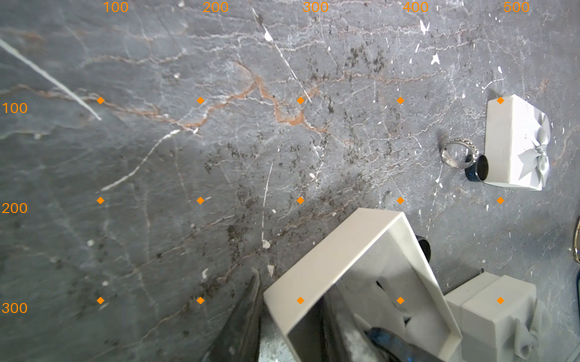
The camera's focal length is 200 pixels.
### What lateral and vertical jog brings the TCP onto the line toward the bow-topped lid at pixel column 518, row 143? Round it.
right 0.19 m, then up 0.03 m

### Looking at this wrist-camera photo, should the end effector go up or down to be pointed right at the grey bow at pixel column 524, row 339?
down

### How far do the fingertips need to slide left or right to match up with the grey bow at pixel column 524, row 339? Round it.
right 0.16 m

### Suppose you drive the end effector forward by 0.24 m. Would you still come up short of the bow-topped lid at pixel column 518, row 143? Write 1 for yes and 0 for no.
0

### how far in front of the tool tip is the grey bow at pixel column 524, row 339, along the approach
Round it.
0.01 m

